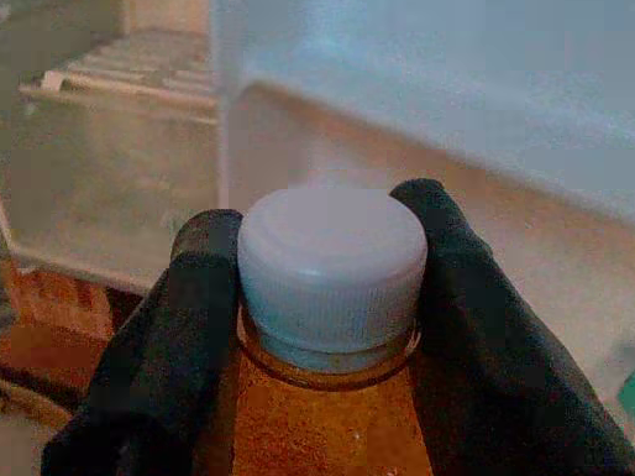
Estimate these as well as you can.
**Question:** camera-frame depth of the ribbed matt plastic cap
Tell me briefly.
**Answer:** It's roughly 0.067 metres from the lens.

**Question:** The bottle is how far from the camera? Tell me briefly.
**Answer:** Maybe 0.081 metres.

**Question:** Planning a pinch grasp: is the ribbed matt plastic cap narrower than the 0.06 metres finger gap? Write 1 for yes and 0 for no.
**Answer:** 1

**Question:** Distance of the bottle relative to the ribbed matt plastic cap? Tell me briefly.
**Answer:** Close to 0.031 metres.

